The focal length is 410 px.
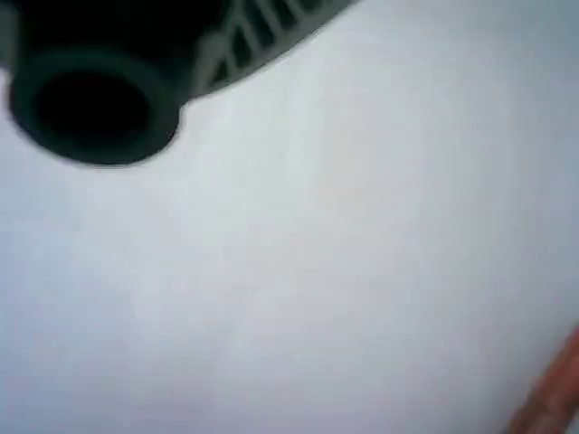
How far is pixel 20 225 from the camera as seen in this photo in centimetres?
21.0

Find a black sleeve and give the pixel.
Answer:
(91, 108)

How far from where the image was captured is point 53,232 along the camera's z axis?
0.697 feet
